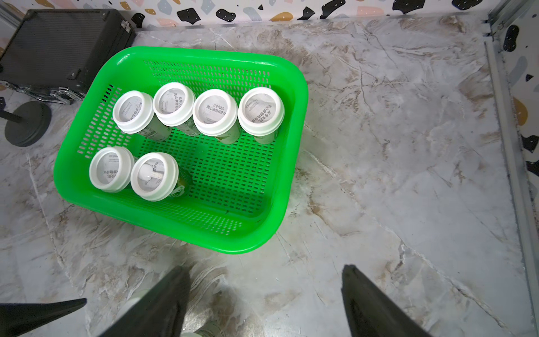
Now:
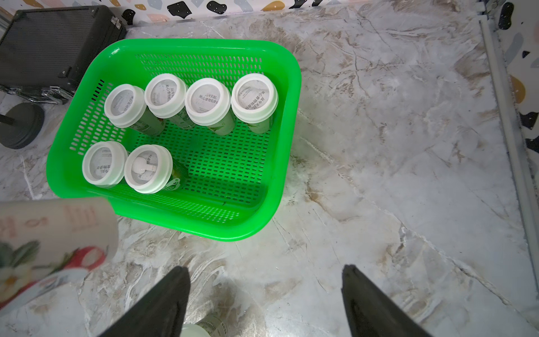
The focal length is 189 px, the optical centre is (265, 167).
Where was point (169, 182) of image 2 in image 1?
[174, 190]
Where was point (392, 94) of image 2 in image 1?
[397, 112]
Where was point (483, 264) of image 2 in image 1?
[481, 286]
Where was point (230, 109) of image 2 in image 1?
[237, 120]
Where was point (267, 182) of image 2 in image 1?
[270, 193]
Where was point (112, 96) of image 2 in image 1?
[120, 101]
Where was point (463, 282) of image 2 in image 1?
[460, 302]
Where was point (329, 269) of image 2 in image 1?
[329, 282]
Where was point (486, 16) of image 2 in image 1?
[491, 37]
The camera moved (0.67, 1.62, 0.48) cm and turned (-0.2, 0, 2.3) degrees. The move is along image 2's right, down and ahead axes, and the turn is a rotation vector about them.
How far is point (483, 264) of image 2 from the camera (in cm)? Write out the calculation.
Match in image 1: (481, 286)
Lens distortion: small, but non-square pixels can throw off triangulation
Estimated depth ≈ 24.8 cm
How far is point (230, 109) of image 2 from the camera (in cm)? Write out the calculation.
Match in image 1: (237, 120)
Lens distortion: small
Corrected for the turn = (237, 120) rotated by (0.2, 0, -2.3) degrees = (235, 120)
Parallax in y = 120 - 109 = 11 px
Pixels from centre = 120 - 167 = -47 px
Depth = (focal length × move down - pixels from centre × move ahead) / parallax = (189 × 1.62 - (-47) × 0.48) / 11 = (306.18 - (-22.56)) / 11 = 328.74 / 11 = 29.9 cm
